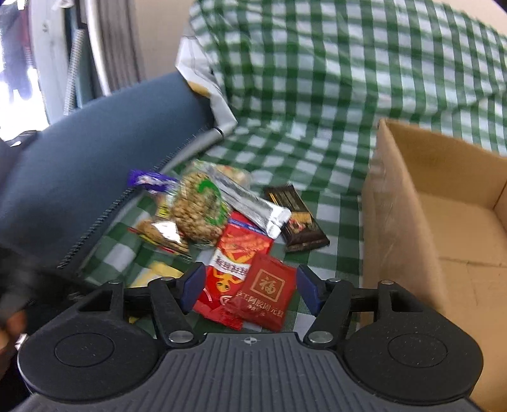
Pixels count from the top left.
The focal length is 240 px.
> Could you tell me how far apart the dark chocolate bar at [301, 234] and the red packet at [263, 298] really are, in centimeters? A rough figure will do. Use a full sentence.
The segment joining the dark chocolate bar at [301, 234] and the red packet at [263, 298] has a length of 10 centimeters.
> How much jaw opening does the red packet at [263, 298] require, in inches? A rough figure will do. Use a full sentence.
The physical width of the red packet at [263, 298] comes out to 2 inches.
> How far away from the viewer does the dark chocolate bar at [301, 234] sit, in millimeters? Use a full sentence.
The dark chocolate bar at [301, 234] is at a depth of 280 millimeters.
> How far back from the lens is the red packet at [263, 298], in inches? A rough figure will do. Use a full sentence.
The camera is separated from the red packet at [263, 298] by 9 inches.
